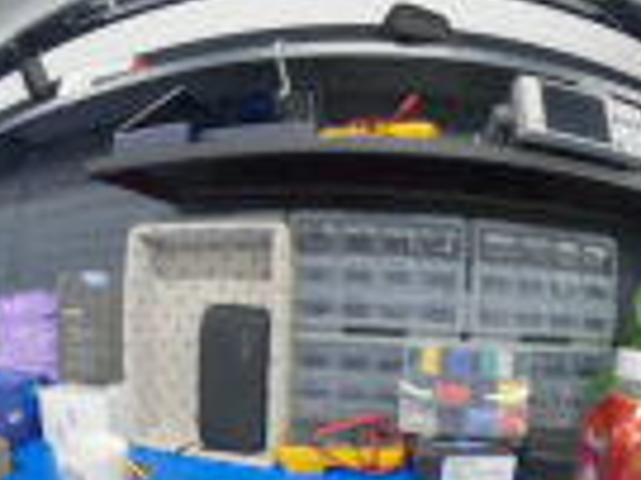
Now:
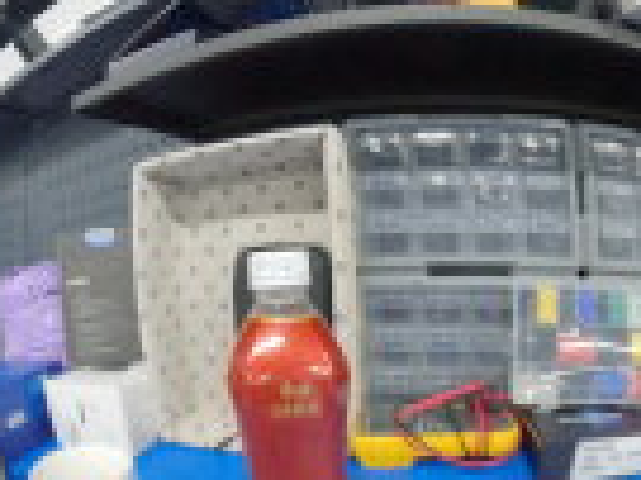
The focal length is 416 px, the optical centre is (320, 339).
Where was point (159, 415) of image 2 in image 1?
[132, 425]
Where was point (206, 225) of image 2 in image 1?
[179, 281]
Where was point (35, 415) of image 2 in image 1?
[29, 416]
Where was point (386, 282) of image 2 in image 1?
[311, 337]
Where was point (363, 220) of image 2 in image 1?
[298, 289]
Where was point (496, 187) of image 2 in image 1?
[399, 270]
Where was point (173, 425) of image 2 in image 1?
[142, 433]
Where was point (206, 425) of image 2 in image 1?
[167, 436]
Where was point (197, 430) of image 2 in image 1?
[160, 439]
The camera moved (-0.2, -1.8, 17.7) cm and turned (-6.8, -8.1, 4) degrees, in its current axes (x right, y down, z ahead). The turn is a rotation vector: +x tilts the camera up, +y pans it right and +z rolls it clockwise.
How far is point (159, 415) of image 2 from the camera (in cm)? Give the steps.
In image 1: (132, 425)
Lens distortion: too large to triangulate
Depth by eye: about 51.6 cm
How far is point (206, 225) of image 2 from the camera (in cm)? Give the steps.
In image 1: (179, 281)
Lens distortion: too large to triangulate
Depth by eye: about 53.1 cm
